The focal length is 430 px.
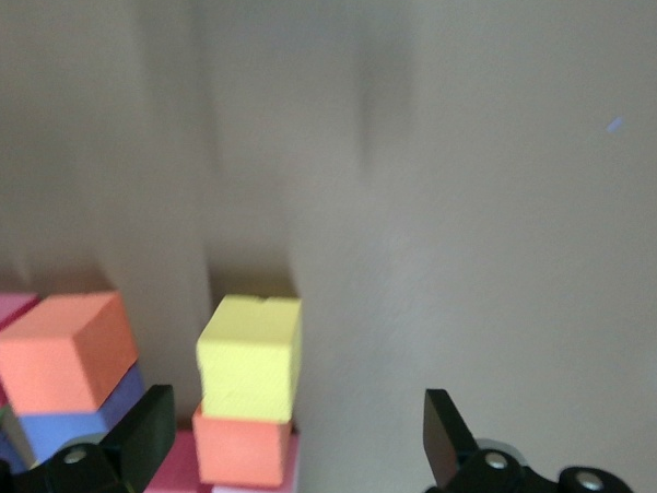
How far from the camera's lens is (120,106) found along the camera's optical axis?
0.899 feet

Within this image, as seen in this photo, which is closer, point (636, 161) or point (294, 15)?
point (294, 15)

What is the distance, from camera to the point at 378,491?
0.383 metres

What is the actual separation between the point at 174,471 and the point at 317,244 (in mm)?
213

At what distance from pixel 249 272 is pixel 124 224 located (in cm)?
9.6

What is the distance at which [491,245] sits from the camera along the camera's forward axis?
0.974ft

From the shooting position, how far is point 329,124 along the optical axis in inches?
10.75

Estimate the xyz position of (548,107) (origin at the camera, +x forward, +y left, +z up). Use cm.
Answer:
(26.4, -13.7, 8.7)

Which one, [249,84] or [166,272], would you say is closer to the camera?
[249,84]

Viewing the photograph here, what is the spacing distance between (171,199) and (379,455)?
10.83 inches

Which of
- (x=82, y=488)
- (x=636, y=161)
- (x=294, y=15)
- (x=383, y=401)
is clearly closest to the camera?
(x=82, y=488)

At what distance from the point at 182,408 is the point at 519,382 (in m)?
0.280

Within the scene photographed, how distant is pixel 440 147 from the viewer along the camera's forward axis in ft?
0.903

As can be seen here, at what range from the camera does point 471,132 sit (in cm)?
27.1

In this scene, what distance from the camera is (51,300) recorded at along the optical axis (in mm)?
319

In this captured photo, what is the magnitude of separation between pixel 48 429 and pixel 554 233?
0.382m

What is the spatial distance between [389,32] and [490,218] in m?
0.137

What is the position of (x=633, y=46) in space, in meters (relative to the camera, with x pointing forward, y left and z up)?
(0.251, -0.181, 0.118)

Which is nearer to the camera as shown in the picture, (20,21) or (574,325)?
(20,21)

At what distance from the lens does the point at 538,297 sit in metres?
0.309

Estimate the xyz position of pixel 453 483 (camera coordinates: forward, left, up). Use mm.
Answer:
(95, -28, -54)

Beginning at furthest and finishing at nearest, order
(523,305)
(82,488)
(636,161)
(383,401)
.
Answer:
(383,401) > (523,305) > (636,161) > (82,488)

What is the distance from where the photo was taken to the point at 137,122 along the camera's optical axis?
0.909 ft
